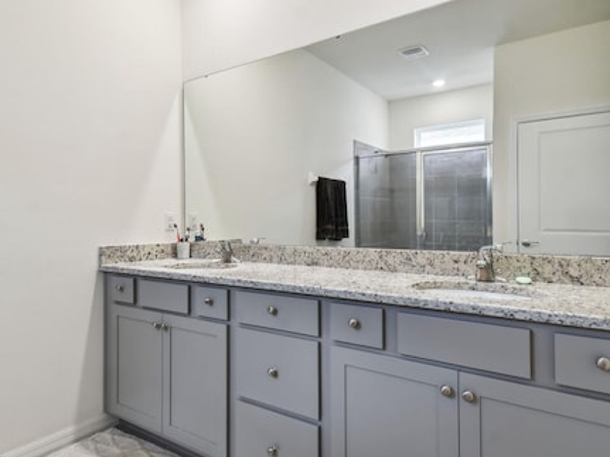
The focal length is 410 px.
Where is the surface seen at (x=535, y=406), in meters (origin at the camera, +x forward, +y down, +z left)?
(1.06, 0.46, -0.59)

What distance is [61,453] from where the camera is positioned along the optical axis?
198 cm

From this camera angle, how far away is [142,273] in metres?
2.02

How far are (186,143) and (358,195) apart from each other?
132 cm

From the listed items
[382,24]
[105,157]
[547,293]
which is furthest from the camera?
[105,157]

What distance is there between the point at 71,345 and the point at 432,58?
7.45ft

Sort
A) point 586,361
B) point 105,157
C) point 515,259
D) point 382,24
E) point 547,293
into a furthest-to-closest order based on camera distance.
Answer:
point 105,157
point 382,24
point 515,259
point 547,293
point 586,361

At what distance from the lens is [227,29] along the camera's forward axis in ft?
8.07

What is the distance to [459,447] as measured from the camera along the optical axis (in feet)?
3.81

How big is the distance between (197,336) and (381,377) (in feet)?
2.89

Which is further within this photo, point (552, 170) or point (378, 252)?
point (378, 252)

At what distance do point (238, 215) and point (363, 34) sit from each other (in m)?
1.22

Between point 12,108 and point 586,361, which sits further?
point 12,108

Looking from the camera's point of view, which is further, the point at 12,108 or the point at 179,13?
the point at 179,13

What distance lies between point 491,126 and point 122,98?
1.97 m

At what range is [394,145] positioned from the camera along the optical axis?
74.3 inches

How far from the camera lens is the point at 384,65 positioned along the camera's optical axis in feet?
6.36

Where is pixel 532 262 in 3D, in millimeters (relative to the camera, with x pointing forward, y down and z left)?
(1562, 129, -873)

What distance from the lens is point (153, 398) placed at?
1990 mm

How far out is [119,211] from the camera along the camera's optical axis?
7.61 feet

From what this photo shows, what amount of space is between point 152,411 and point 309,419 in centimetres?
95

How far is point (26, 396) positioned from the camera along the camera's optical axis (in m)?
1.92

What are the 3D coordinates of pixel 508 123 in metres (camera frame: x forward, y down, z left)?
(1.64, -0.42, -0.82)
